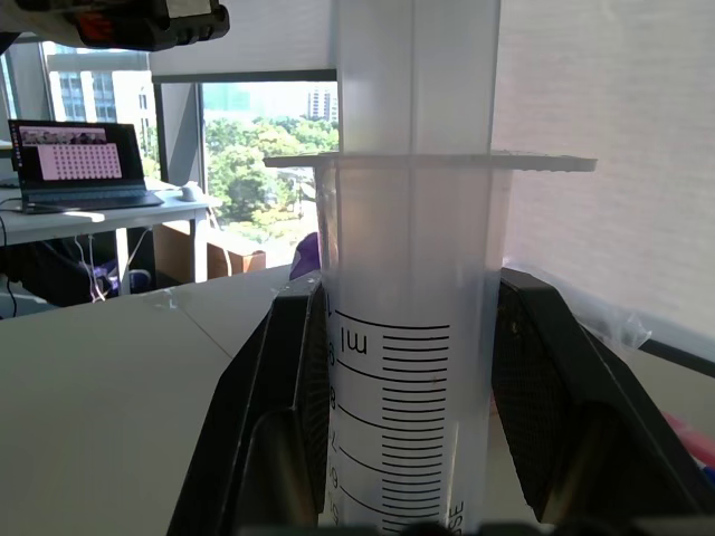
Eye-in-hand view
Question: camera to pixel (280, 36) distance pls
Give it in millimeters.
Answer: ~966mm

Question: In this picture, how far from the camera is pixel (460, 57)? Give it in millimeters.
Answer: ~71mm

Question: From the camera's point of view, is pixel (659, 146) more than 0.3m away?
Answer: Yes

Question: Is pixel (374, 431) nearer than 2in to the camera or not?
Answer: No

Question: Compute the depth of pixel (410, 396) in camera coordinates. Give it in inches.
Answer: ~3.3in

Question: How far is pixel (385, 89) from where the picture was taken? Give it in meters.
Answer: ~0.073m

